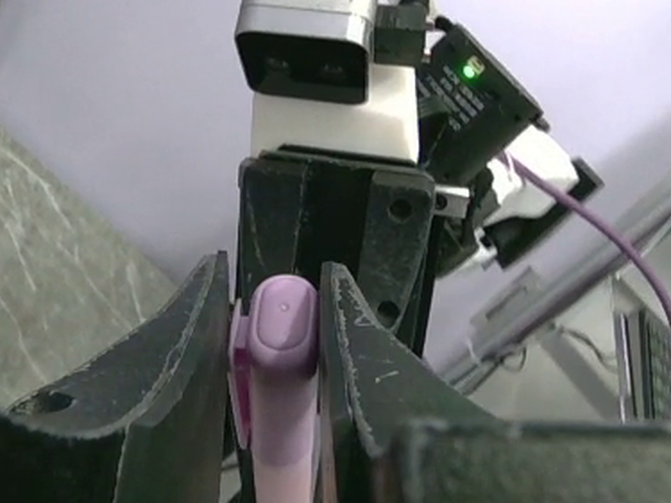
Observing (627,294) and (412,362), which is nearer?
(412,362)

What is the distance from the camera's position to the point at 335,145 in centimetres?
24.4

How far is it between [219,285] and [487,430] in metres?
0.095

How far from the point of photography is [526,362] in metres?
0.930

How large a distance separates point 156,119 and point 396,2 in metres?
0.628

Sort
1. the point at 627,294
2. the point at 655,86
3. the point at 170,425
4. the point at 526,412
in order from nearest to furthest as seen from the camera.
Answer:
1. the point at 170,425
2. the point at 627,294
3. the point at 655,86
4. the point at 526,412

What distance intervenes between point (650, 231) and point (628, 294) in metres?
0.112

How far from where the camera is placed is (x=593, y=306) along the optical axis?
2.829 ft

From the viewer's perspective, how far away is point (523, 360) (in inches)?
34.11

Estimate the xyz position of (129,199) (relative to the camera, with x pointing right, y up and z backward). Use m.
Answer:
(-0.250, 0.063, -0.842)

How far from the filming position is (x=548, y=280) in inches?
34.33

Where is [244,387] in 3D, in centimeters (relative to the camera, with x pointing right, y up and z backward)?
(-1.8, -2.7, -14.1)

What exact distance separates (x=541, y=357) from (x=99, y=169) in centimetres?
60.7

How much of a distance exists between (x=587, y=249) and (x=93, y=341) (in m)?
0.575

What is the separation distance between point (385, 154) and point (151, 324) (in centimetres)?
15.1

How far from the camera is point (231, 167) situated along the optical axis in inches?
32.40

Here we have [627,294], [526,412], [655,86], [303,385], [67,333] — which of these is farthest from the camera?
[526,412]

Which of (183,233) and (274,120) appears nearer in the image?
(274,120)

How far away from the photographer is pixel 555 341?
0.880m

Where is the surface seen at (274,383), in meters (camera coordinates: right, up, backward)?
(-0.011, -0.025, -0.133)

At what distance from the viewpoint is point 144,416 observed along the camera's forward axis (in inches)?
2.75

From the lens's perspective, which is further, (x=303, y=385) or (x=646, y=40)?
(x=646, y=40)

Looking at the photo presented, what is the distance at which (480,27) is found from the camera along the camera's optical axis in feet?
2.521
